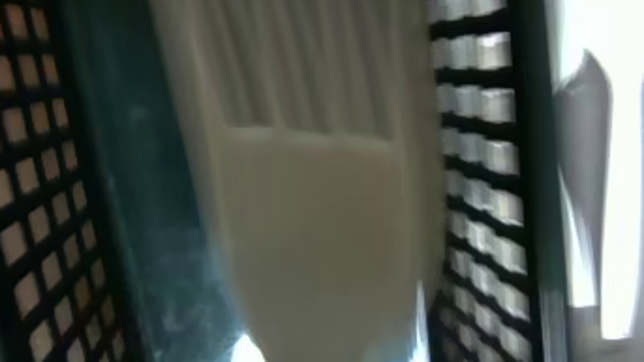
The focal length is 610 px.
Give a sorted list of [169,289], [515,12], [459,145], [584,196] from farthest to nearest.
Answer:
[584,196] → [169,289] → [459,145] → [515,12]

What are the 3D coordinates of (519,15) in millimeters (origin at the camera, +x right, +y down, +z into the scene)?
(39, -33, 122)

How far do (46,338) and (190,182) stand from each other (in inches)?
2.71

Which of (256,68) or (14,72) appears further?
(256,68)

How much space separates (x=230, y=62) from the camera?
0.600ft

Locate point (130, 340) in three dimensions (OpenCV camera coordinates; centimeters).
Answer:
(-6.1, 5.1, 19.1)

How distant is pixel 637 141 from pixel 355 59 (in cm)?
11.7

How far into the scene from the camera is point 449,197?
18.4 centimetres

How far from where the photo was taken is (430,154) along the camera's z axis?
185mm

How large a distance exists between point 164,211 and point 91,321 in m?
0.043

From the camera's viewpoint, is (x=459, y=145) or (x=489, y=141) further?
(x=459, y=145)

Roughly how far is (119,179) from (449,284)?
10.9 cm

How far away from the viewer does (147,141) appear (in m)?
0.190

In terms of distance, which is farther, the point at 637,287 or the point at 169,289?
the point at 637,287

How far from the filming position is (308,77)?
0.184 metres

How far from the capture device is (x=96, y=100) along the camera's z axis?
0.185m

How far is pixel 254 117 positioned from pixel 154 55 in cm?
3.6

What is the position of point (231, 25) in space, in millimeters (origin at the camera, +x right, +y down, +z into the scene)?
(-27, -46, 182)

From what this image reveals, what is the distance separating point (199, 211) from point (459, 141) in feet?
0.277

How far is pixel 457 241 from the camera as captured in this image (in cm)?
18.1

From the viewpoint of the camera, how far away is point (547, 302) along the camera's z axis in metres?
0.134

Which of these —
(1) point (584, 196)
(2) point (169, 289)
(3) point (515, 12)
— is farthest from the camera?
(1) point (584, 196)

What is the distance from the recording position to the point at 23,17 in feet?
0.511
